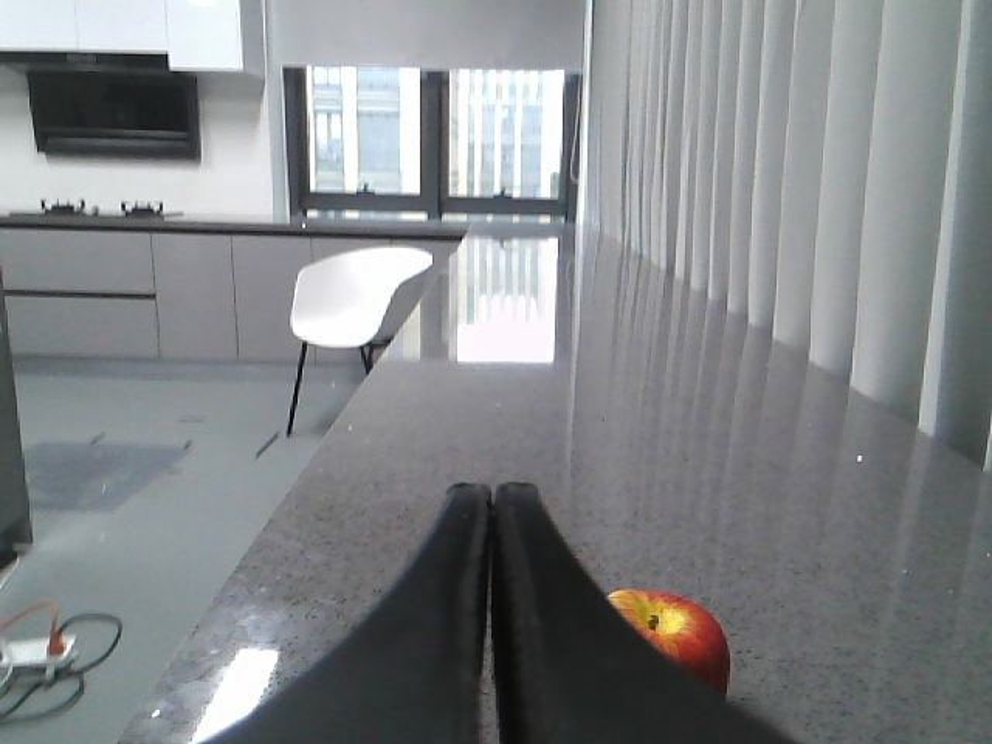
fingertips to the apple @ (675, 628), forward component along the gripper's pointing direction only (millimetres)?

194 mm in the pointing direction.

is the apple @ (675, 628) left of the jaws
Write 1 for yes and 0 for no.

0

